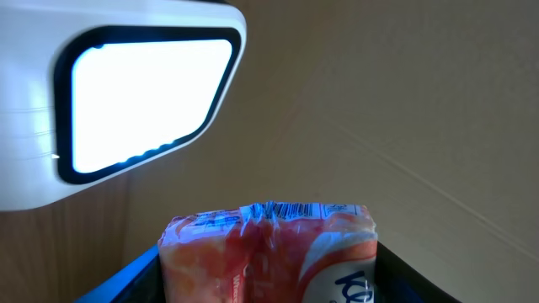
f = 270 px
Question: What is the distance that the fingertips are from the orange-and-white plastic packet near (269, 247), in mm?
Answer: 20

